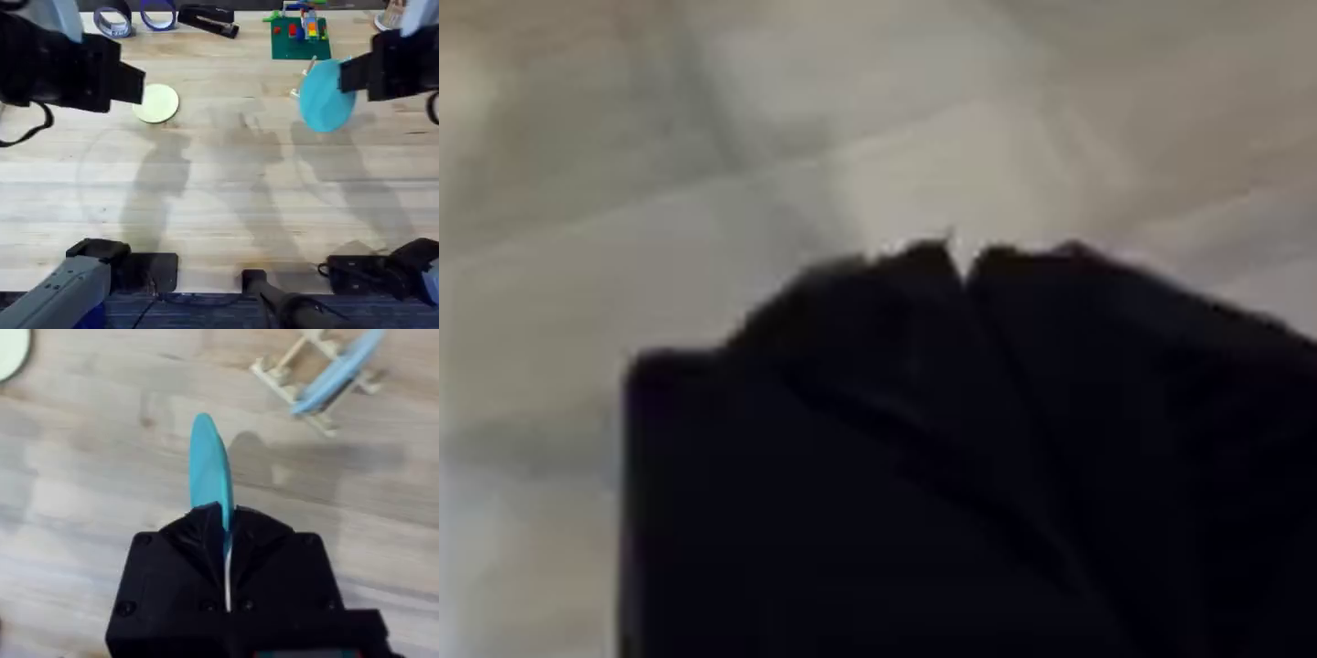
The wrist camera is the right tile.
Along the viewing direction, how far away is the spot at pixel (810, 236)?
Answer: 44.9 centimeters.
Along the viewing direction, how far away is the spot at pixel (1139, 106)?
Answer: 47.1 centimeters.
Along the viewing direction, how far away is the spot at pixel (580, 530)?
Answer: 44.4 centimeters.
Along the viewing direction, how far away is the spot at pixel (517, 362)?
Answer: 43.1 centimeters.
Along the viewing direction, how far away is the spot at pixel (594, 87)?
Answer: 42.5 centimeters.
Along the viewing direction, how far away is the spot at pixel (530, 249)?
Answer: 42.7 centimeters.
